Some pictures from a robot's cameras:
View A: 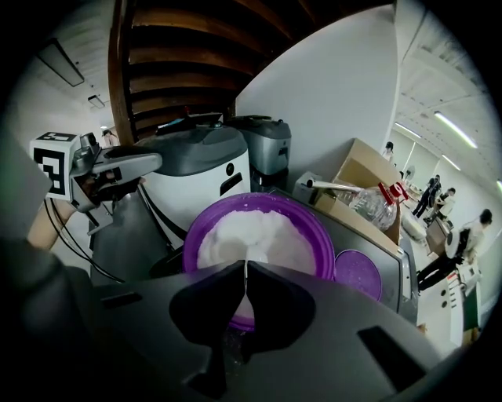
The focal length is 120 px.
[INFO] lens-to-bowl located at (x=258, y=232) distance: 17.8 centimeters
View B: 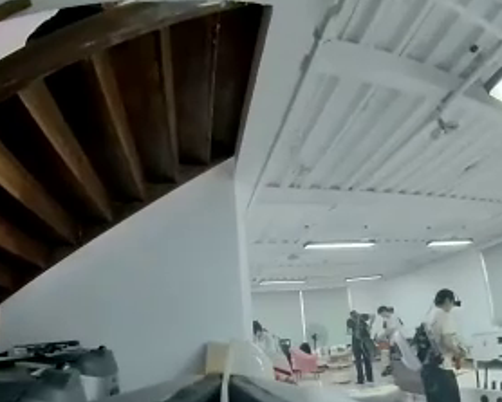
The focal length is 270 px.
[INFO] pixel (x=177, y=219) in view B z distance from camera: 187.4 centimeters
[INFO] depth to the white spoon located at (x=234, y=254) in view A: 15.1 centimeters
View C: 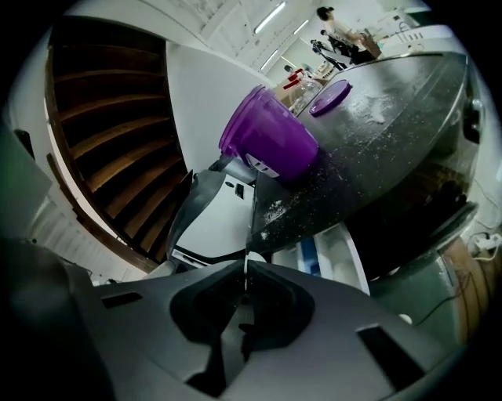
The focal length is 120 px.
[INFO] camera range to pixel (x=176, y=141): 132.1 centimeters
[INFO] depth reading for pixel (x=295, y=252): 23.5 centimeters
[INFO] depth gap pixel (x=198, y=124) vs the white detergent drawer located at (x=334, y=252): 105.6 centimeters
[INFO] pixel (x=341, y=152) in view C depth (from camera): 15.0 centimeters
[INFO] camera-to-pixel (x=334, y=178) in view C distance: 14.5 centimeters
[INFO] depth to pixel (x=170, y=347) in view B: 151.9 centimeters
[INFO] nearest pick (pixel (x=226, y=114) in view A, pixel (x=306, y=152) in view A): pixel (x=306, y=152) in view A
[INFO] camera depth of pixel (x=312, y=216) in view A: 15.3 centimeters
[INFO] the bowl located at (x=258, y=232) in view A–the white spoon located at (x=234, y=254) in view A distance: 4.9 centimeters
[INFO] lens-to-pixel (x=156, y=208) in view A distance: 44.2 centimeters
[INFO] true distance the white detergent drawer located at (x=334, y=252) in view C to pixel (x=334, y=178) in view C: 12.1 centimeters
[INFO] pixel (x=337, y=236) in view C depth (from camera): 17.3 centimeters
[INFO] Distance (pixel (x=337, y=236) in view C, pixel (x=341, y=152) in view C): 13.8 centimeters
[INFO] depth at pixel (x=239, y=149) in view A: 49.1 centimeters
